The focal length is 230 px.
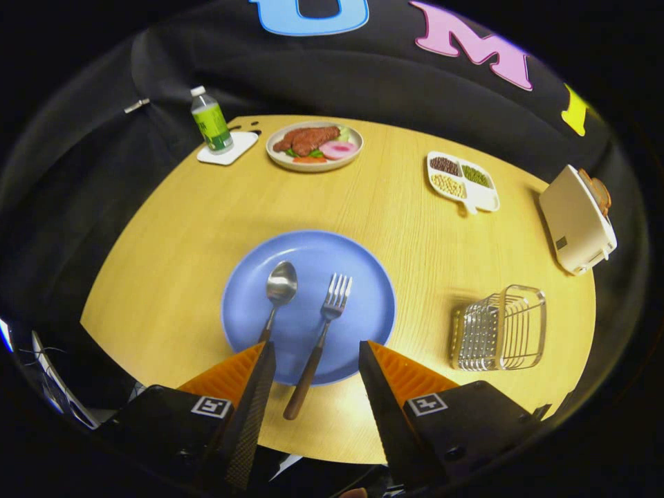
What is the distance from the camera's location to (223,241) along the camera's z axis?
0.327 meters

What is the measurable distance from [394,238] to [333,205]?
0.116 meters

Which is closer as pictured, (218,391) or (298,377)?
(218,391)

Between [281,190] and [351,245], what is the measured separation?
187 mm

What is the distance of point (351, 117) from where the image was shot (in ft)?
1.891

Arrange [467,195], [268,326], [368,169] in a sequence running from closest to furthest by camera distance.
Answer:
1. [268,326]
2. [467,195]
3. [368,169]

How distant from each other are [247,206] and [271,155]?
14.1 cm

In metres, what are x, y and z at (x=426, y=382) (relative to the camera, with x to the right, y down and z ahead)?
(0.047, 0.073, 0.084)

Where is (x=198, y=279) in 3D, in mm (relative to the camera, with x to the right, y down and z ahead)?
(-196, 50, 290)

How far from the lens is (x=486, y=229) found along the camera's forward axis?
0.339 meters

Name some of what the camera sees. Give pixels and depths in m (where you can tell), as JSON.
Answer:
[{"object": "wire cutlery holder", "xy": [503, 328]}, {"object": "blue plate", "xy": [369, 277], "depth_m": 0.281}]

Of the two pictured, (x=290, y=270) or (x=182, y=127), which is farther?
(x=182, y=127)

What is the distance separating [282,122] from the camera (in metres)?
0.559

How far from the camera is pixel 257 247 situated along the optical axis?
284 millimetres

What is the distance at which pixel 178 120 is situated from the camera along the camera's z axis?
59.2 centimetres

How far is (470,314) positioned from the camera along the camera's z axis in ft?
0.752

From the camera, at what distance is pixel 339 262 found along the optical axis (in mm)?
295

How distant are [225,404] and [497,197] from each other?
0.521 m
